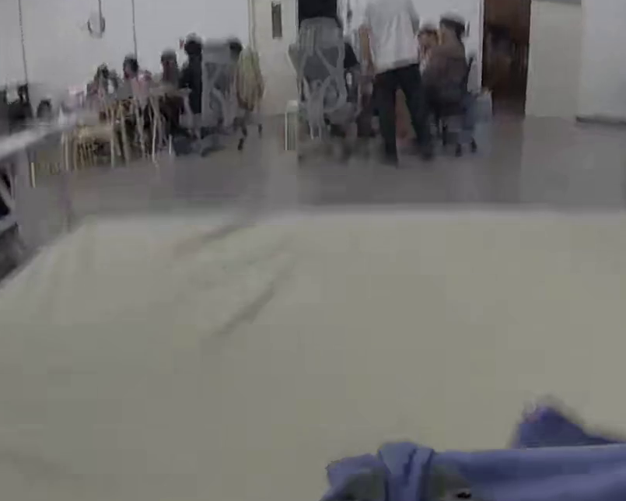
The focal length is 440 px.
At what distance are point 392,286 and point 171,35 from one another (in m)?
7.12

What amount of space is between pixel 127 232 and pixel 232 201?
1993 mm

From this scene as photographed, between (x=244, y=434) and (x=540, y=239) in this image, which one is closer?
(x=244, y=434)

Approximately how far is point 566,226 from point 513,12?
6.32 m

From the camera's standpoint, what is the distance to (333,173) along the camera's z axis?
144.09 inches

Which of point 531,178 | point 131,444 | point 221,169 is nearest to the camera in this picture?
point 131,444

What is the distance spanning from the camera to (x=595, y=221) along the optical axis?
3.365 feet

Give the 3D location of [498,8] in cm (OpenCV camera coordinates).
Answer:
(263.5, -373.6, 568.7)

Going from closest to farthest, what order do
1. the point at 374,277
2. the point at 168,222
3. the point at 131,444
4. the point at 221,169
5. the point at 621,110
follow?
the point at 131,444 → the point at 374,277 → the point at 168,222 → the point at 221,169 → the point at 621,110

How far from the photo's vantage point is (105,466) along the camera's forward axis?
477 millimetres

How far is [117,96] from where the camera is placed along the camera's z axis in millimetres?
4733

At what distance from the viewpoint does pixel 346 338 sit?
680mm

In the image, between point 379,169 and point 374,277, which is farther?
point 379,169

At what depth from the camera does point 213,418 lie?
54.8cm

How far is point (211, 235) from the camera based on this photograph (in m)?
1.11

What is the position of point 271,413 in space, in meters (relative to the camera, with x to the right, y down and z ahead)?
(-0.058, 0.208, 0.547)

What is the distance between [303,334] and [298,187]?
2701 mm

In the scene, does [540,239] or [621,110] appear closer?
[540,239]

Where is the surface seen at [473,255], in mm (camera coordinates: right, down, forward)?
(340, 9, 900)

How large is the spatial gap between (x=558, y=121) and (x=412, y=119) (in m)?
3.91

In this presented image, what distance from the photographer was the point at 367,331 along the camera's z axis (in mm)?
692

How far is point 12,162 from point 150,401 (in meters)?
1.39

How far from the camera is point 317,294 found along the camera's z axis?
80.6cm
